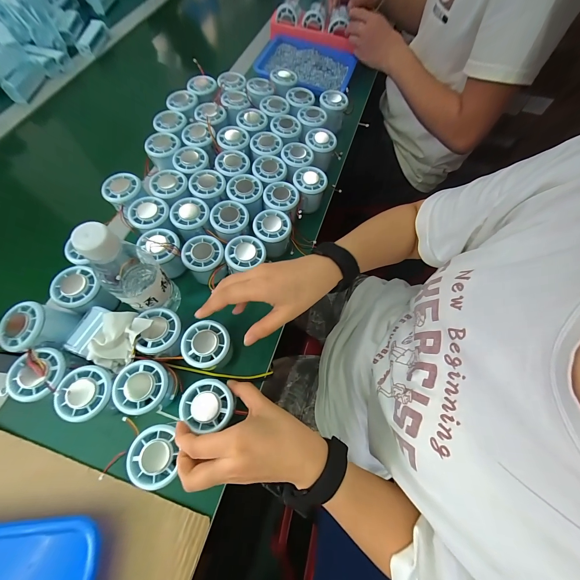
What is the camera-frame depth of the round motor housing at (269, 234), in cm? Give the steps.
Opposite edges: (270, 209), (270, 259)
Real size across the line of sight ≈ 8.0 cm
Size in pixels = 259 - 209 = 50 px
Focal length ≈ 260 px
Distance from the camera = focal length · real size / size in pixels = 260 · 8.0 / 50 = 41.6 cm
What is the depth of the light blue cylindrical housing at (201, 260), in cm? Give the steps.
Opposite edges: (205, 234), (205, 285)
Real size across the line of sight ≈ 7.5 cm
Size in pixels = 285 - 234 = 51 px
Distance from the camera = focal length · real size / size in pixels = 260 · 7.5 / 51 = 38.2 cm
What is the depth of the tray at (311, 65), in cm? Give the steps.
Opposite edges: (260, 53), (350, 78)
Real size across the line of sight ≈ 22.3 cm
Size in pixels = √((350 - 260)² + (78 - 53)²) = 93 px
Distance from the camera = focal length · real size / size in pixels = 260 · 22.3 / 93 = 62.3 cm
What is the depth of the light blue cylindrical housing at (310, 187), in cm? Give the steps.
Opposite edges: (309, 166), (309, 214)
Real size across the line of sight ≈ 8.3 cm
Size in pixels = 214 - 166 = 48 px
Distance from the camera = focal length · real size / size in pixels = 260 · 8.3 / 48 = 45.0 cm
